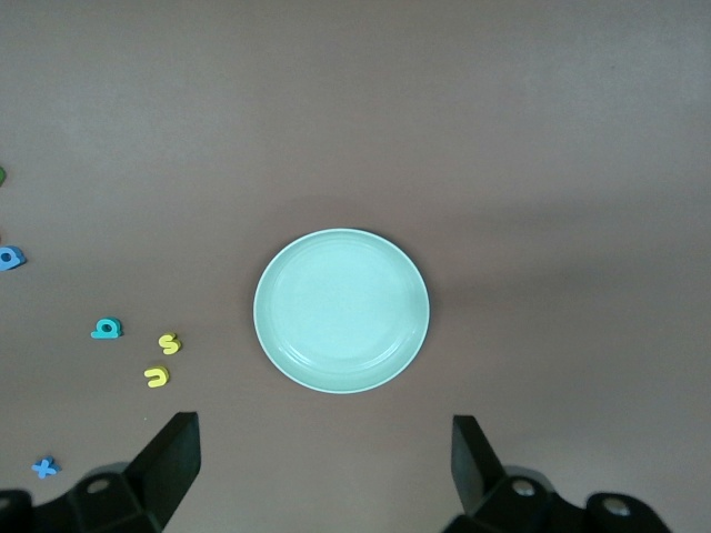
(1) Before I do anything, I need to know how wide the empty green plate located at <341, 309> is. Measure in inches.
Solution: 7.8 in
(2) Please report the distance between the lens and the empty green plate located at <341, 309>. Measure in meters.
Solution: 0.506 m
